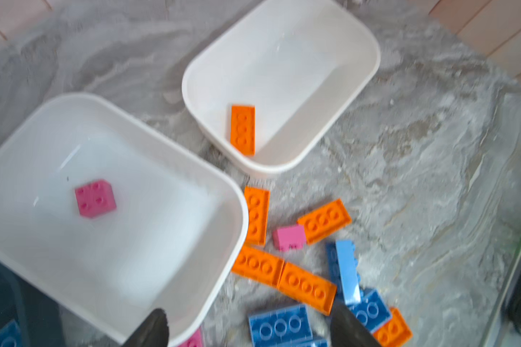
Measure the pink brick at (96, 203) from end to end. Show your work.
Physical size ≈ 3.6 cm
Opposite edges: (91, 182), (99, 215)
Size in pixels = √((99 - 91)² + (215 - 182)²) = 34 px
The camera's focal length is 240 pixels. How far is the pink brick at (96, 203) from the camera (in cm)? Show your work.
Depth = focal length · physical size / size in pixels = 240 · 3.6 / 34 = 25.4 cm
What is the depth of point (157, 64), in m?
0.349
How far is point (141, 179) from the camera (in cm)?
30.0
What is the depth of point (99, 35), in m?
0.353
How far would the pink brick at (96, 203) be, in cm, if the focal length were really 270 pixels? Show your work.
Depth = focal length · physical size / size in pixels = 270 · 3.6 / 34 = 28.6 cm
